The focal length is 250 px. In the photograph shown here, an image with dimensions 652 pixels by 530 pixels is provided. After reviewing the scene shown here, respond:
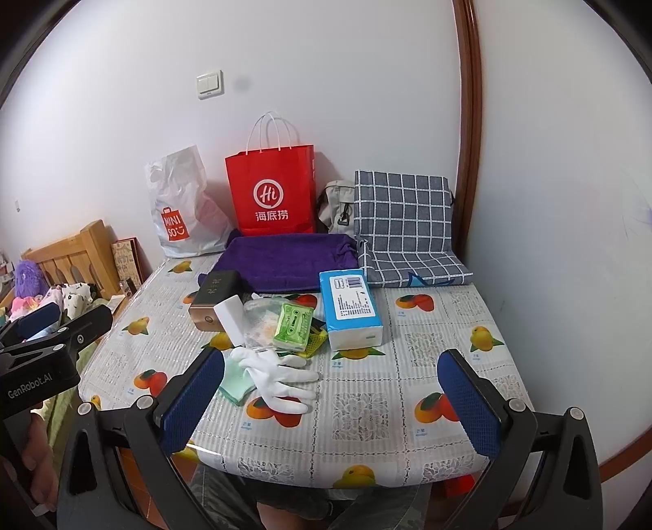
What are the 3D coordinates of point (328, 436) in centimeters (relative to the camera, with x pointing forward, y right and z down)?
(29.0, -0.4, 21.4)

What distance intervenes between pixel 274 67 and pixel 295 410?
0.837m

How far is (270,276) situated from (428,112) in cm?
67.0

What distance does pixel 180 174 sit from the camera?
0.525 m

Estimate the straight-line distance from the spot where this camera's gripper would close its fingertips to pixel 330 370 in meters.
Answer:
0.273

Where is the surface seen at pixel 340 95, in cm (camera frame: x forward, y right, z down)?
(59.0, 2.5, -52.9)

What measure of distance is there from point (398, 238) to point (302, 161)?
0.320 meters

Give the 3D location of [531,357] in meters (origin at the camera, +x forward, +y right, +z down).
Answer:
(0.435, 0.475, 0.190)

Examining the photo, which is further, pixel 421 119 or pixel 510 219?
pixel 421 119

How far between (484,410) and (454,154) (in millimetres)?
837

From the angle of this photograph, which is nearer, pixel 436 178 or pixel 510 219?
pixel 510 219

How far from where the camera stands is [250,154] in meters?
0.583

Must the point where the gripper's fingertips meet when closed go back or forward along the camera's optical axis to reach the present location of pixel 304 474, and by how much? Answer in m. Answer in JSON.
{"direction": "forward", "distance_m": 0.117}

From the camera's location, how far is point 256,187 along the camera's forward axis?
632mm

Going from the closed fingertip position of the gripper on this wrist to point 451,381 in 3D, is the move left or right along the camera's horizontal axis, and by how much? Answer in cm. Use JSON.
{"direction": "right", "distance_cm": 5.0}

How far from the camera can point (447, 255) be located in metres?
0.605

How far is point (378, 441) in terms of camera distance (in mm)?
281

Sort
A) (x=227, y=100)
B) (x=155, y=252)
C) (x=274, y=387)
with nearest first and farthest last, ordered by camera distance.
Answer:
(x=274, y=387) → (x=227, y=100) → (x=155, y=252)

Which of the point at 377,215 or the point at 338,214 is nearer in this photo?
the point at 377,215

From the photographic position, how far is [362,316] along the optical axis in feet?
1.316

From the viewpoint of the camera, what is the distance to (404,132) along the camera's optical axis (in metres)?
0.651

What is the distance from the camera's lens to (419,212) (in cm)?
61.8

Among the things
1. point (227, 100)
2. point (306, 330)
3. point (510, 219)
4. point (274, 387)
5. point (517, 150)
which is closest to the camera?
point (274, 387)

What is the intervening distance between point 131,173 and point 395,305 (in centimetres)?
101.9

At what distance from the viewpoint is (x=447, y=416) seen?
297mm

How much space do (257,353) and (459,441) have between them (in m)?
0.326

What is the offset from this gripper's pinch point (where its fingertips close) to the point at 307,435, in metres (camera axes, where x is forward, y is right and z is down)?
(0.164, -0.034, 0.178)
